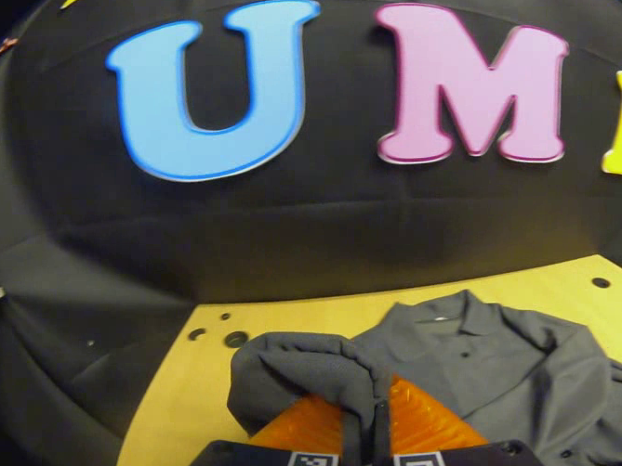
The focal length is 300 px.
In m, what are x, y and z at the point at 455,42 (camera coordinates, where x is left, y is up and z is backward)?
(-0.198, 0.339, -0.326)

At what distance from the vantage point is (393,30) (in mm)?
326

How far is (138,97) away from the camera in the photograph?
1.186ft

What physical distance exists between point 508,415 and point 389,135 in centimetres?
46.7

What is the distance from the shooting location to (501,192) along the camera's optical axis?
454mm

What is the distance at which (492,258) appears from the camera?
1.763 feet

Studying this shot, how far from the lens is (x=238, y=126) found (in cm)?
39.9

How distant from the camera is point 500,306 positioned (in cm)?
46.1

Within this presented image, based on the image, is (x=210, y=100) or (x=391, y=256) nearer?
(x=210, y=100)

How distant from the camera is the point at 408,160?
16.81 inches

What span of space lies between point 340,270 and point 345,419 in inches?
18.34

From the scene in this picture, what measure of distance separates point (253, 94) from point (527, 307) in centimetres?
64.7

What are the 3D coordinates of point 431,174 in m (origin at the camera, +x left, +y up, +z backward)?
(-0.191, 0.111, -0.442)

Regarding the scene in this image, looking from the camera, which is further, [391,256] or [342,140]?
[391,256]

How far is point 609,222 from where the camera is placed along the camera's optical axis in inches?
18.94

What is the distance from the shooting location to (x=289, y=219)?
1.601ft

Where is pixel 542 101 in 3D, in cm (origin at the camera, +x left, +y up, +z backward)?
(-38.7, 27.6, -35.6)

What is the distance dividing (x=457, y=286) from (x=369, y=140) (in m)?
0.397

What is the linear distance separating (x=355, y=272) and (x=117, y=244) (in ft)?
1.561

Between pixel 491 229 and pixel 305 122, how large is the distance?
0.407m

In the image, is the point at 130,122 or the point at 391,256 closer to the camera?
the point at 130,122
